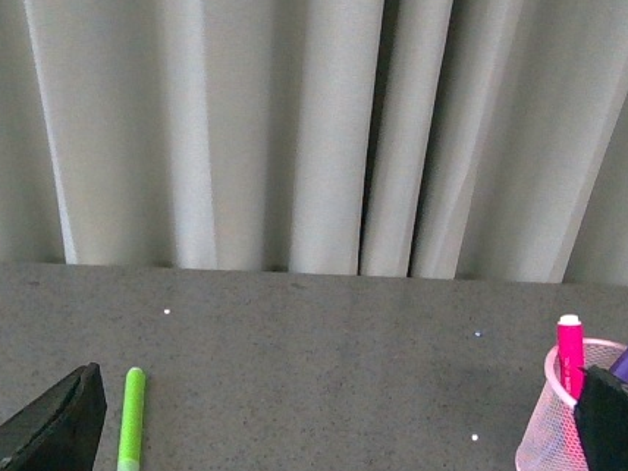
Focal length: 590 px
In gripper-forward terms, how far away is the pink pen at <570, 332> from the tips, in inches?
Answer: 8.6
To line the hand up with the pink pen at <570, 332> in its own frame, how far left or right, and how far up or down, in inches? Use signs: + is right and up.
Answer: +6.8, -5.9
